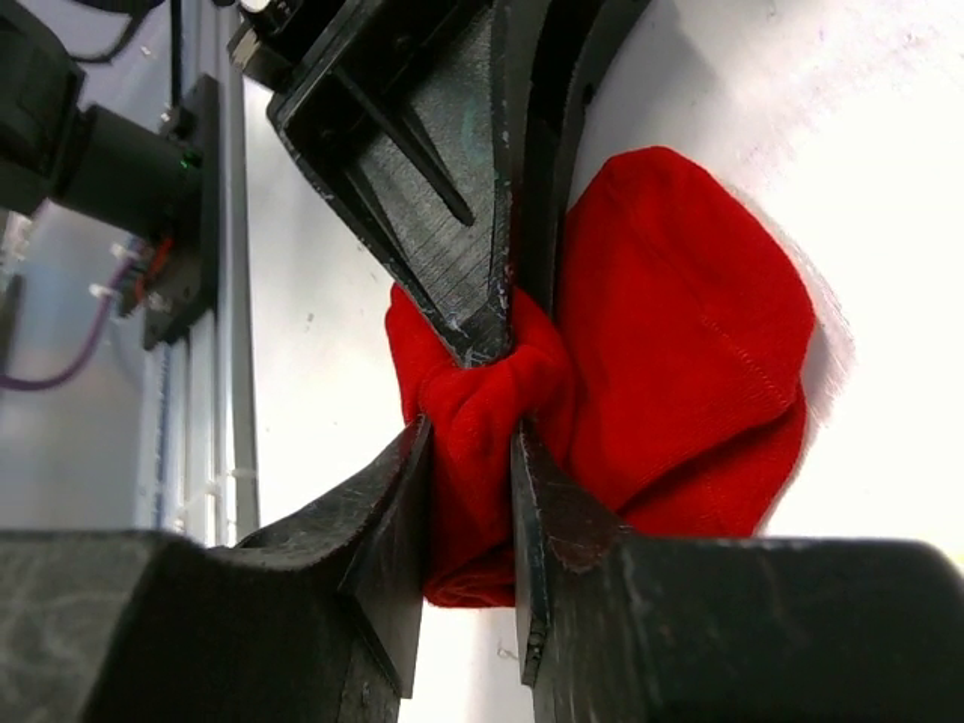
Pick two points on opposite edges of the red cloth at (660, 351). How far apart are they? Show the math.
Actual size ≈ 8.1 cm
Edges: (431, 419), (811, 308)
Size in the image = √((811 - 431)² + (419 - 308)²) = 396 px
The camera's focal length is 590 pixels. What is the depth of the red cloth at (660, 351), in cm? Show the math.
Distance from the camera = focal length × actual size / size in the image = 590 × 8.1 / 396 = 12.1 cm
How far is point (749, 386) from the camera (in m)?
0.120
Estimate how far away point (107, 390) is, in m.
0.392
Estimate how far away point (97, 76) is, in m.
0.586
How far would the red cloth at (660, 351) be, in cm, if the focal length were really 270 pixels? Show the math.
Distance from the camera = focal length × actual size / size in the image = 270 × 8.1 / 396 = 5.5 cm
